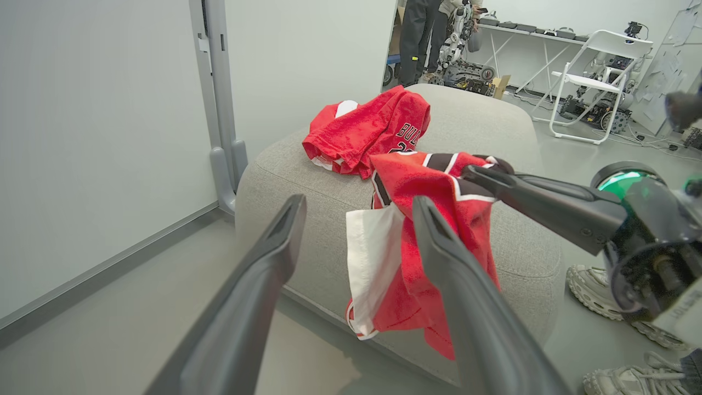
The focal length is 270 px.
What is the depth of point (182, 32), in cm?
51.7
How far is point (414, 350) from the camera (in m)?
0.406
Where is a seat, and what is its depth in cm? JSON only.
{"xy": [610, 43], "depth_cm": 157.6}
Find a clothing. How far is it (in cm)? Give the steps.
Location: (379, 127)
Edges: (307, 153), (429, 119)
Span in the image = √((429 − 307)² + (153 − 119)²) = 127 px
Physical span ≈ 19.8 cm
Depth = focal length × physical span ÷ span in the image = 270 × 19.8 ÷ 127 = 42.1 cm
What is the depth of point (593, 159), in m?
1.819
